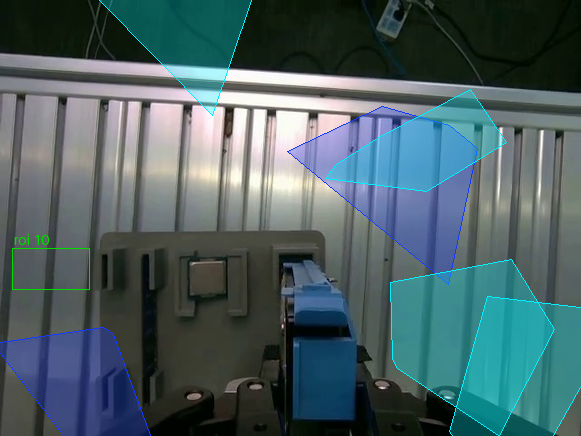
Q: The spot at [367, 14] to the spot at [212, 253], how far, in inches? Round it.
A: 45 inches.
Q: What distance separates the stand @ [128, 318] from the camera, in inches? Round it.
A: 13 inches.
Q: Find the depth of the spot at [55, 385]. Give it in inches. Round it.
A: 13 inches.
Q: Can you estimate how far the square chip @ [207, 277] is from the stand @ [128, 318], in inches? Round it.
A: 3 inches.
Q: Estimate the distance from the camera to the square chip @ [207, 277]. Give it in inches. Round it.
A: 13 inches.
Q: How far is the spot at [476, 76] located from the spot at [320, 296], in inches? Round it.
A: 52 inches.
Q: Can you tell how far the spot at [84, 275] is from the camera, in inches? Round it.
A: 13 inches.
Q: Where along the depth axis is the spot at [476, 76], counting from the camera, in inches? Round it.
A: 47 inches.
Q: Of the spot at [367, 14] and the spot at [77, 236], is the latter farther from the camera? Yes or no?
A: No.
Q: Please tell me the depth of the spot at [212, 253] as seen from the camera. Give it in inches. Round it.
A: 13 inches.
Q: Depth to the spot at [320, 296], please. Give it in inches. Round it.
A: 5 inches.
